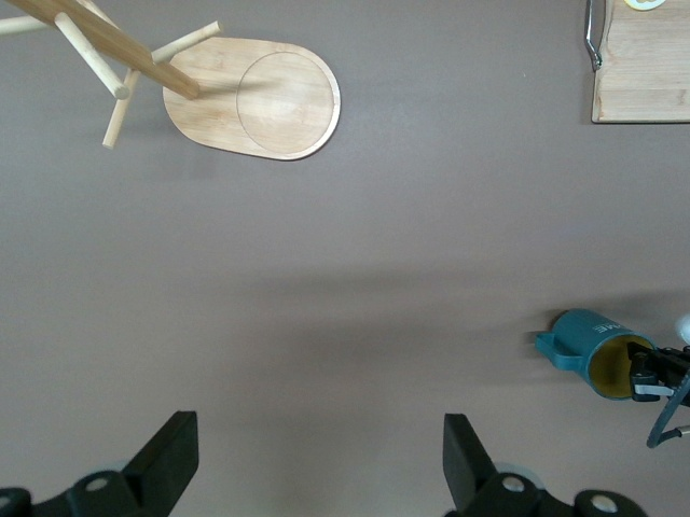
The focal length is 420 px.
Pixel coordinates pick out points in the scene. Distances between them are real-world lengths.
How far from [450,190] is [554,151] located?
139 millimetres

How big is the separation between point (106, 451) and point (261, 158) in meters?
0.484

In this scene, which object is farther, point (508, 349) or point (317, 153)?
point (508, 349)

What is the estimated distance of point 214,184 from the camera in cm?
53.6

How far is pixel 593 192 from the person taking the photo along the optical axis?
53.1cm

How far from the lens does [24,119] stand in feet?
1.718

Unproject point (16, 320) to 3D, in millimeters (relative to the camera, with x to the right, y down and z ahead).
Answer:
(-459, 80, 572)

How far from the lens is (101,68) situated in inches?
10.52

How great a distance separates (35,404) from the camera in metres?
0.596

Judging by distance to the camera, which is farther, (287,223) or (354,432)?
(354,432)

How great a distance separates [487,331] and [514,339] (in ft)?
0.130

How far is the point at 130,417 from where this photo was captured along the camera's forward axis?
0.598 meters

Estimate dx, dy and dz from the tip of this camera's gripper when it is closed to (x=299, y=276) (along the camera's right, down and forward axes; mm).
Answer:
(-55, -45, 392)

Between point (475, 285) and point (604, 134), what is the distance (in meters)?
0.246

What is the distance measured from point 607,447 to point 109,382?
0.719 metres

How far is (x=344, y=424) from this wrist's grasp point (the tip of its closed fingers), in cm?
46.3

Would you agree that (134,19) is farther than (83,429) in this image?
No

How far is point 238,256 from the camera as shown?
55.3 centimetres

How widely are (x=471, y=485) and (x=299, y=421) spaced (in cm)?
51.8

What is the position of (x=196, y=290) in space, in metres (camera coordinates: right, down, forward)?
(-0.204, 0.037, 0.561)

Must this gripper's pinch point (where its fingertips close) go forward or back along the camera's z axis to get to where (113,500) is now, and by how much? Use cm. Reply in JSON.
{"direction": "back", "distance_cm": 6.7}

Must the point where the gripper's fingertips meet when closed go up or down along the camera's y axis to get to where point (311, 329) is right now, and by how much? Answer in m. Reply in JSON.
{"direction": "down", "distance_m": 0.028}

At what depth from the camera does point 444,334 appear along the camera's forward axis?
0.568 m

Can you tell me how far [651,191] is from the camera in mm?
529

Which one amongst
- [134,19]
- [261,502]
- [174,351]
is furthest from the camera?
[261,502]

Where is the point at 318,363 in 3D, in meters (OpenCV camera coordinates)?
(-0.041, 0.139, 0.578)

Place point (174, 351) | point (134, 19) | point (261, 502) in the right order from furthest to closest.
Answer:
point (261, 502) > point (174, 351) > point (134, 19)
